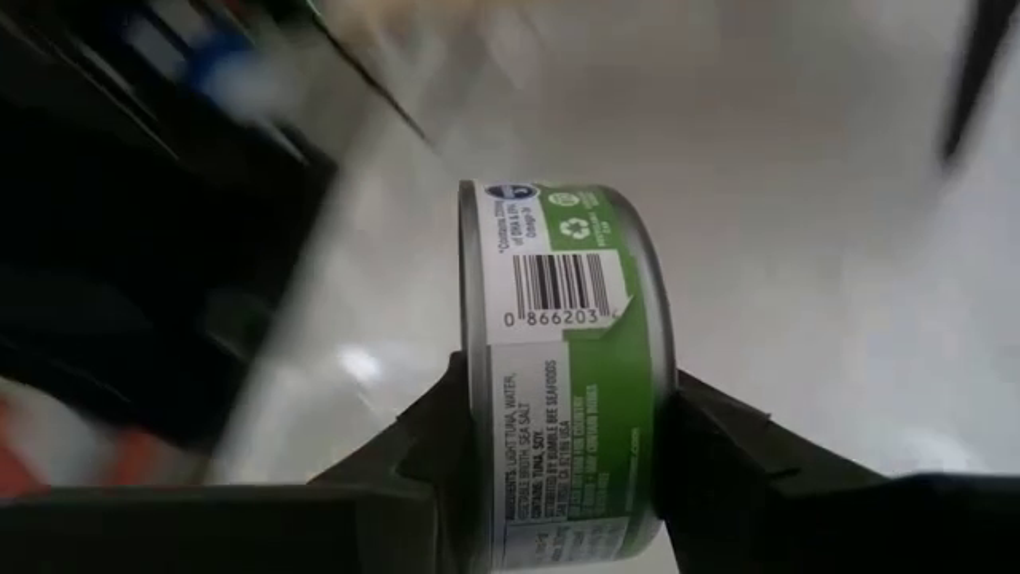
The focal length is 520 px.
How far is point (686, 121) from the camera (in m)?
0.387
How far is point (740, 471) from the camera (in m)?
0.063
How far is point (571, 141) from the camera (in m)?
0.436
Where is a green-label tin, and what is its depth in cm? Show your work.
Pixel: (568, 375)
Opposite edges: (467, 377), (672, 369)
Size in pixels = √((672 - 467)² + (377 - 369)²) = 205 px
Real size ≈ 3.3 cm
Depth = focal length × real size / size in pixels = 520 × 3.3 / 205 = 8.4 cm
